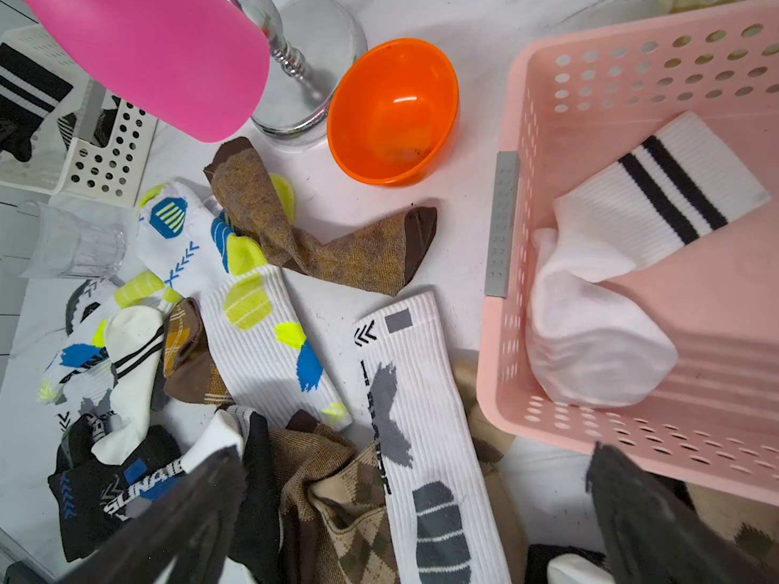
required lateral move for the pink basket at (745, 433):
right
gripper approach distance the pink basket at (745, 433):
0.086m
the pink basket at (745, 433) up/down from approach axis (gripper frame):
down: 0.090m
